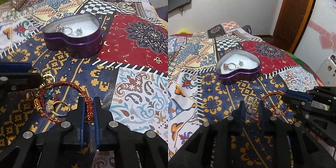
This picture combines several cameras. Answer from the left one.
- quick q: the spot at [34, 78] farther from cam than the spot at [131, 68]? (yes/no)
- No.
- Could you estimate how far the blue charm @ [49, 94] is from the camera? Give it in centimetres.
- Around 13.8 cm.
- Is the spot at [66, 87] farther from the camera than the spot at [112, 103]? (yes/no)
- Yes.
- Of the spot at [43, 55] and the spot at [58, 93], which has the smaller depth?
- The spot at [58, 93].
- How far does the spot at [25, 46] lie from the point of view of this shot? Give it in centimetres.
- Around 20.2 cm.
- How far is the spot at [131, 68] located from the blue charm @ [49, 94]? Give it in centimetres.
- Around 10.6 cm.
